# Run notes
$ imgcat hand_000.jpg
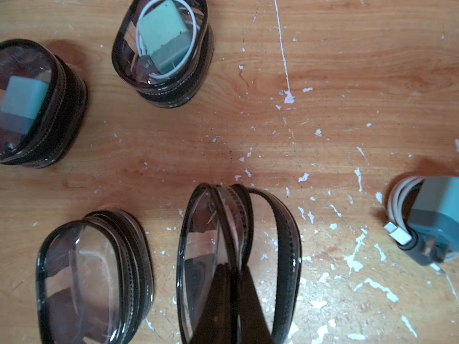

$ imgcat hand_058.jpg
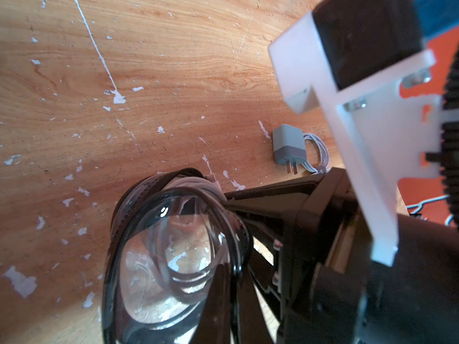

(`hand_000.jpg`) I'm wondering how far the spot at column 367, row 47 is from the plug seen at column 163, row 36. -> Close to 20.3 cm.
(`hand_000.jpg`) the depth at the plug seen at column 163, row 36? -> It's 17.0 cm away.
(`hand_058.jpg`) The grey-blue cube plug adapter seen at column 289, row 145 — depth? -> Around 25.0 cm.
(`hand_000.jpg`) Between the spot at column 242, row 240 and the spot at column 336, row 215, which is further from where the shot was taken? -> The spot at column 336, row 215.
